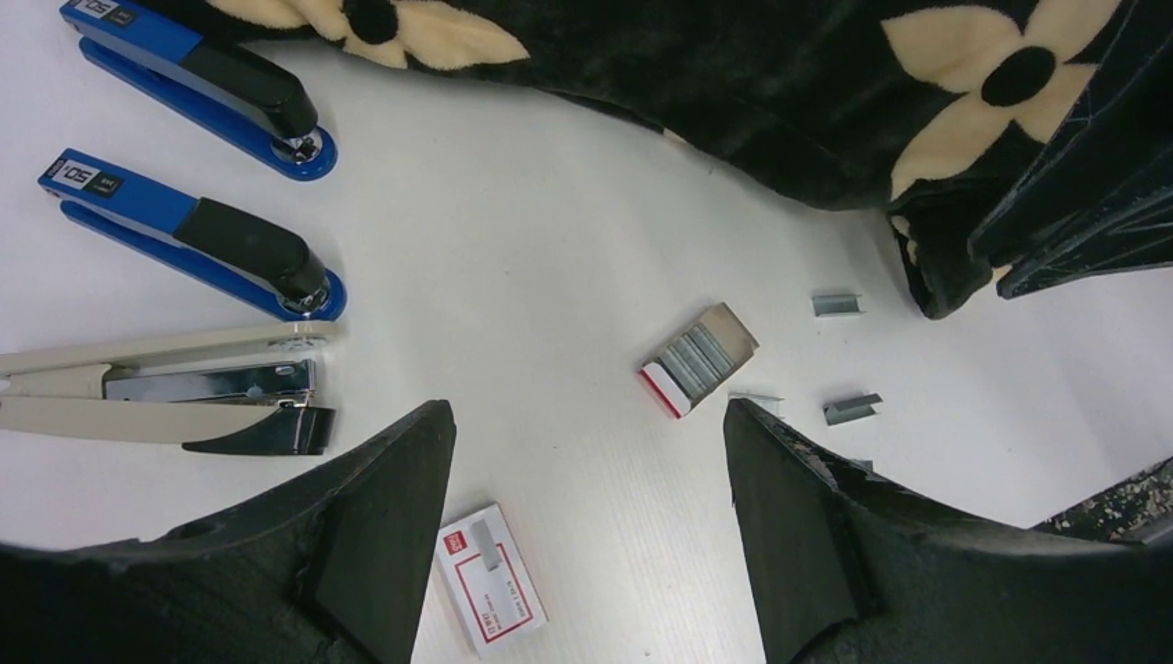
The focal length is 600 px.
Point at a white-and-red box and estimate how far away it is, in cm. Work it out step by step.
Pixel: (490, 587)
Endpoints: (452, 596), (522, 566)
Span in pixels = sqrt((522 - 452)^2 + (596 - 566)^2) = 76 px
Actual span: about 3.8 cm
Depth = focal length * actual span / span in pixels = 600 * 3.8 / 76 = 30.0 cm
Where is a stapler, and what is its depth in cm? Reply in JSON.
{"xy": [230, 90], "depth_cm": 30.5}
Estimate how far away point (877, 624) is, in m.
0.070
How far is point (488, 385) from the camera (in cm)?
35.0
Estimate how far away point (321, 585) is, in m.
0.075
